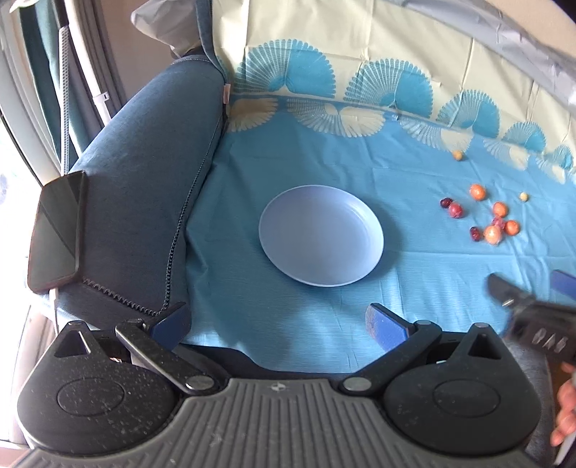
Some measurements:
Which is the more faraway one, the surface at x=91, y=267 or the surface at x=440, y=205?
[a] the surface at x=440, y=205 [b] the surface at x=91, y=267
a

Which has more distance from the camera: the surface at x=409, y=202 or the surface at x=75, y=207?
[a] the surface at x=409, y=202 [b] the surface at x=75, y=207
a

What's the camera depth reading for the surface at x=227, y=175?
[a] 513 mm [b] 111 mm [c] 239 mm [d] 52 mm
a

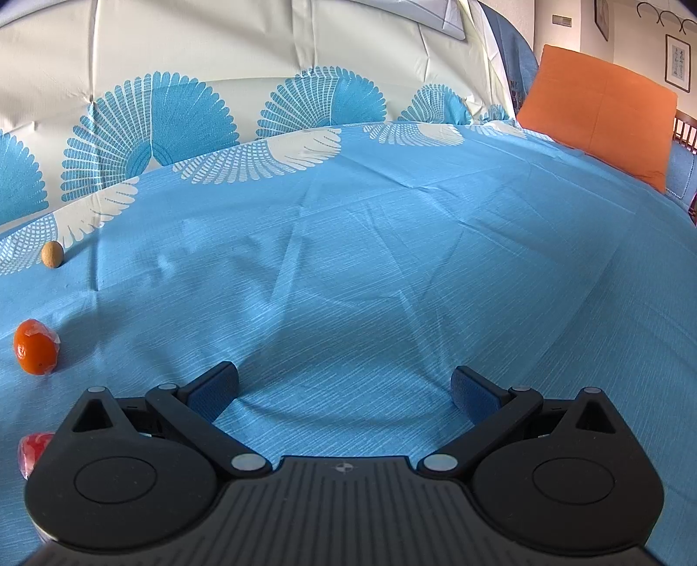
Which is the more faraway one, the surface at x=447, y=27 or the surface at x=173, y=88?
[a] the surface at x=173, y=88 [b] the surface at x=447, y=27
b

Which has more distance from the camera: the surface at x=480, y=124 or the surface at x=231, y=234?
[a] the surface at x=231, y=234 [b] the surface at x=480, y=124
b

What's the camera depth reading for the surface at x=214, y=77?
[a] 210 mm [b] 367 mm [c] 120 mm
b

